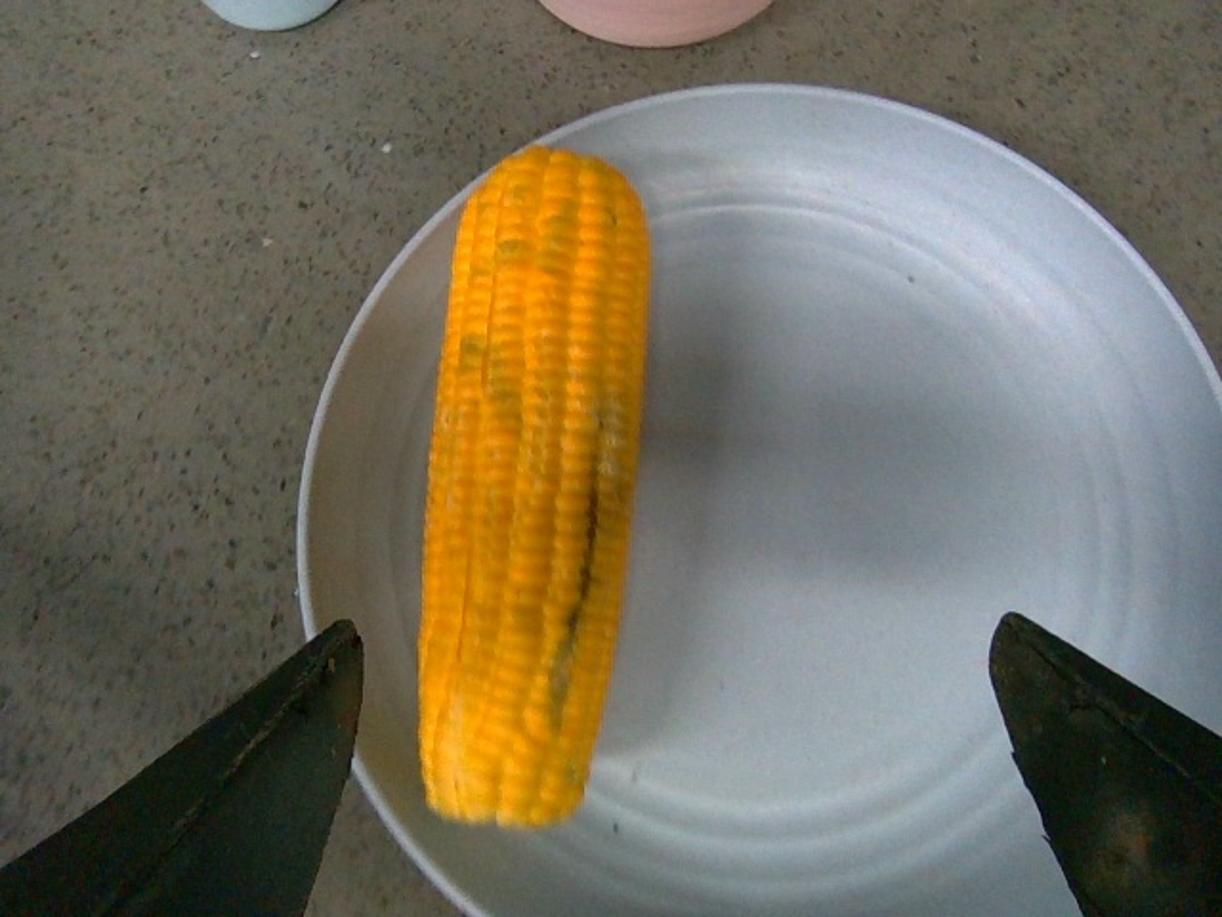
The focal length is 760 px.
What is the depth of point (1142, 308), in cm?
18.1
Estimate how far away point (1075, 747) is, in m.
0.085
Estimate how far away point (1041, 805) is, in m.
0.091
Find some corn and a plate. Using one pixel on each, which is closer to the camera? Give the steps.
Corn: pixel (541, 381), depth ≈ 16.2 cm
Plate: pixel (936, 405), depth ≈ 20.1 cm
Depths: 16.2 < 20.1
Closer to the camera: corn
